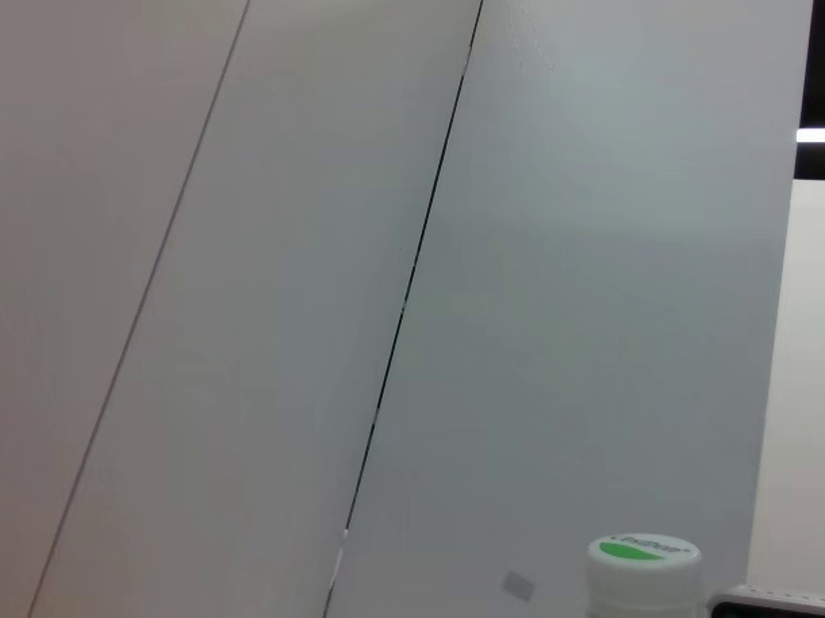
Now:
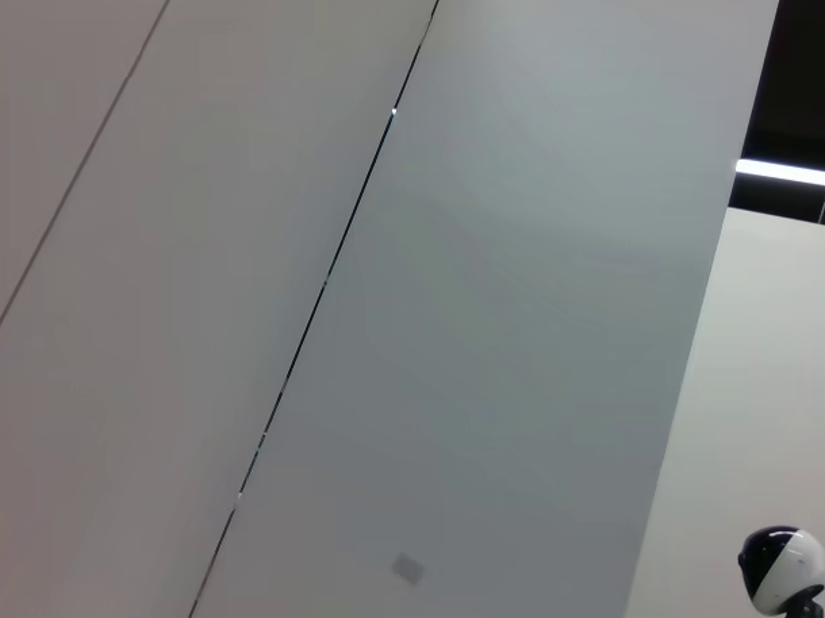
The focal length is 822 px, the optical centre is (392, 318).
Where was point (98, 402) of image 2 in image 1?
[204, 453]
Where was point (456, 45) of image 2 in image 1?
[498, 68]
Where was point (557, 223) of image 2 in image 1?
[622, 225]
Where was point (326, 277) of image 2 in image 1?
[403, 305]
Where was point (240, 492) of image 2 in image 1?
[346, 529]
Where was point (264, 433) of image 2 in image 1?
[361, 466]
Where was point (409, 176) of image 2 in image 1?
[468, 200]
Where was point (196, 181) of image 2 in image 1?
[268, 237]
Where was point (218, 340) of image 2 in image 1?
[306, 382]
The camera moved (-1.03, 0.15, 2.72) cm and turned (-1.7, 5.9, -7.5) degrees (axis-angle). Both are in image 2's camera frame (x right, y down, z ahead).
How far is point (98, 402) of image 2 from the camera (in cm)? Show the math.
Same point in image 1: (204, 453)
Lens distortion: small
Without the rotation = (204, 453) rotated by (1.7, -5.9, 7.5) degrees = (99, 400)
Shift in y = 400 - 402 = -2 px, too small to triangulate
Depth by eye ≈ 62.3 cm
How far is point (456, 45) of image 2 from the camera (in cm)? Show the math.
Same point in image 1: (498, 68)
Lens distortion: small
Without the rotation = (498, 68) rotated by (1.7, -5.9, 7.5) degrees = (447, 54)
Shift in x = 447 - 456 = -9 px, too small to triangulate
Depth by eye ≈ 103.5 cm
